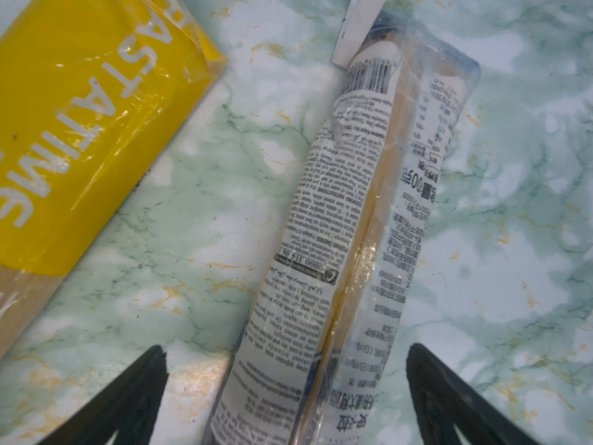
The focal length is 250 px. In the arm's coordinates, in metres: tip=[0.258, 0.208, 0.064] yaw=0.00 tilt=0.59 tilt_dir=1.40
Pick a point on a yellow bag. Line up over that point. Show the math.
Yellow bag: pixel (32, 156)
Where the gripper would land: (274, 336)
Offset right in the picture ≈ -0.106 m
Offset up in the picture ≈ 0.076 m
Picture right, in the arm's axes = (cos(yaw), sin(yaw)) = (cos(0.00), sin(0.00)) = (1.000, 0.000)
Picture up, in the arm's axes = (-sin(yaw), cos(yaw)) = (0.000, 1.000)
Move = offset right · picture right + offset up · picture up = -0.106 · (1.000, 0.000) + 0.076 · (0.000, 1.000) = (-0.106, 0.076) m
Goal = tip + move = (0.258, 0.208) + (-0.106, 0.076) = (0.152, 0.284) m
Distance to move = √((-0.106)² + 0.076²) = 0.130 m
Lined up before moving (within 0.02 m)? 0.130 ≥ 0.02, so no
